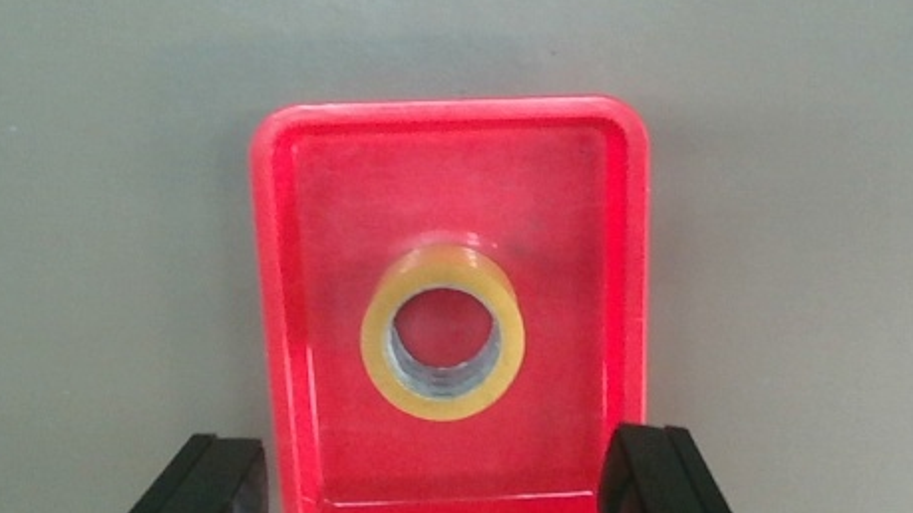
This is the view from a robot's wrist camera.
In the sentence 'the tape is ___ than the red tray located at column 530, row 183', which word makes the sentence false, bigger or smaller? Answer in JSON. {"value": "bigger"}
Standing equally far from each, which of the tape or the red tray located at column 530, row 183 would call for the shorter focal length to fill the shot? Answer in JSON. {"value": "the red tray"}
